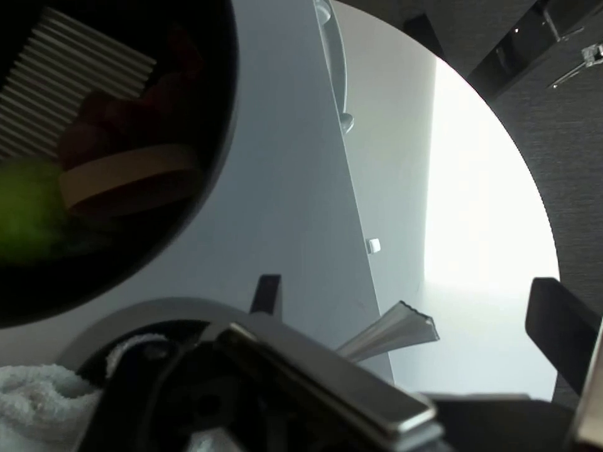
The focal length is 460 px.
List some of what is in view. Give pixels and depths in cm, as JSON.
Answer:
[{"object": "grey-rimmed sink", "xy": [161, 309], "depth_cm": 24.2}]

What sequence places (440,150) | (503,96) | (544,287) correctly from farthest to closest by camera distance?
(503,96)
(440,150)
(544,287)

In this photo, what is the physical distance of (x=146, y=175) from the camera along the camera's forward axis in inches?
6.54

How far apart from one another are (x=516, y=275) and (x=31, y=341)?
62.3cm

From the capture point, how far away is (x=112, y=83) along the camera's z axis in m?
0.202

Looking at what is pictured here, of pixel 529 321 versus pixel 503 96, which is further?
pixel 503 96

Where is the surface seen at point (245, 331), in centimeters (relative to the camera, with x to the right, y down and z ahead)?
(-1.4, 2.5, 11.2)

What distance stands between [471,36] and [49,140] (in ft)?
4.860

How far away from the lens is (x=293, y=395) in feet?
0.294

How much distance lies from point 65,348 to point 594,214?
61.55 inches

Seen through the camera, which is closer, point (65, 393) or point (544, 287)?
point (544, 287)

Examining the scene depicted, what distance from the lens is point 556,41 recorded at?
77.7 centimetres

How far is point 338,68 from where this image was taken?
0.347 metres

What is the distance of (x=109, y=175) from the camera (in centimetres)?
16.5

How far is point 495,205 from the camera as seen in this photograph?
0.669m

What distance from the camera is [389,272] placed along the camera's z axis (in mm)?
675

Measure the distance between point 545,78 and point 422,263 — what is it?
1.084 meters

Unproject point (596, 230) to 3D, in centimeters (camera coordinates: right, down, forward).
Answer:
(92.3, 1.3, 140.7)
